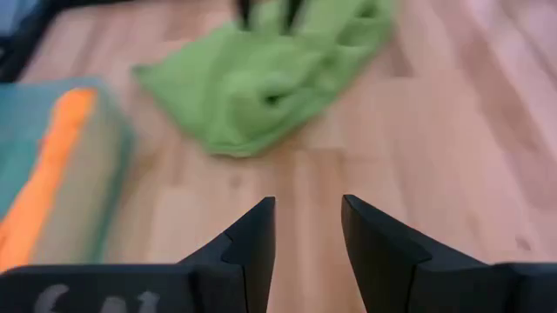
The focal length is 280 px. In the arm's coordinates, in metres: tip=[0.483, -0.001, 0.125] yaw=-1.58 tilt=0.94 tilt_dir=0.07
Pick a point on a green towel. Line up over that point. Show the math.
Green towel: pixel (242, 85)
Where the gripper would land: (313, 274)
Gap right in the image ≈ -0.055 m
Gap up in the image ≈ 0.158 m
Image right, in the arm's axes = (cos(yaw), sin(yaw)) = (cos(-1.58), sin(-1.58)) = (-0.009, -1.000)
Image up, in the arm's axes = (-sin(yaw), cos(yaw)) = (1.000, -0.009)
Move = gap right × image right + gap up × image up = -0.055 × (-0.009, -1.000) + 0.158 × (1.000, -0.009) = (0.158, 0.054) m
Target = tip + move = (0.483, -0.001) + (0.158, 0.054) = (0.641, 0.053) m
Length of the move = √(0.158² + 0.054²) = 0.167 m
Lined up already (within 0.02 m)? 0.167 ≥ 0.02, so no
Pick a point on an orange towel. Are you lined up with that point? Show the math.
Orange towel: pixel (23, 221)
Where the gripper would land: (313, 274)
Gap right in the image ≈ -0.218 m
Gap up in the image ≈ 0.033 m
Image right, in the arm's axes = (cos(yaw), sin(yaw)) = (cos(-1.58), sin(-1.58)) = (-0.009, -1.000)
Image up, in the arm's axes = (-sin(yaw), cos(yaw)) = (1.000, -0.009)
Move = gap right × image right + gap up × image up = -0.218 × (-0.009, -1.000) + 0.033 × (1.000, -0.009) = (0.035, 0.218) m
Target = tip + move = (0.483, -0.001) + (0.035, 0.218) = (0.518, 0.217) m
Length of the move = √(0.035² + 0.218²) = 0.221 m
Lined up (within 0.02 m)? 0.221 ≥ 0.02, so no
